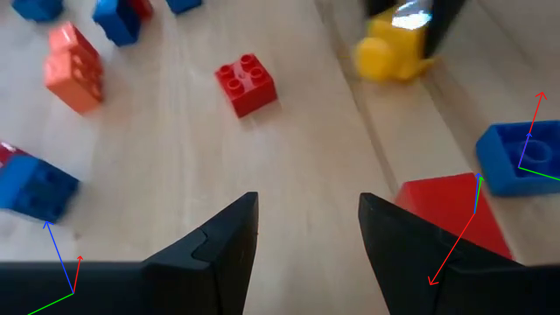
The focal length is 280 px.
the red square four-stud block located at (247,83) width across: 31 mm
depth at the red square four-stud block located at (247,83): 186 mm
